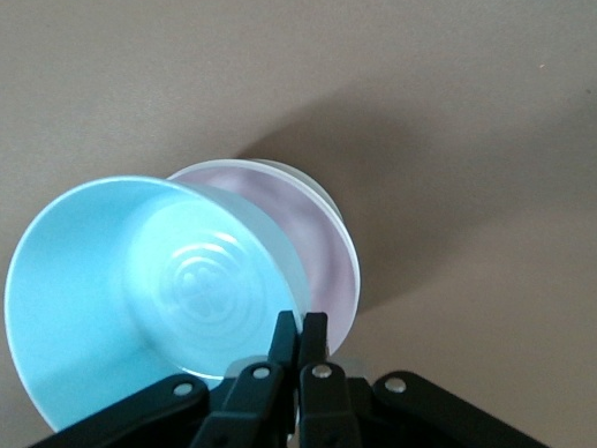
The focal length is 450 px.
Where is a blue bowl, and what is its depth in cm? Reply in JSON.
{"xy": [135, 288], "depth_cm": 20.3}
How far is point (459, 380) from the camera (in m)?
0.265
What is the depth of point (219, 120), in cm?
24.7
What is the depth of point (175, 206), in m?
0.198
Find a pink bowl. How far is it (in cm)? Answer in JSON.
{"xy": [324, 248], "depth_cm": 23.2}
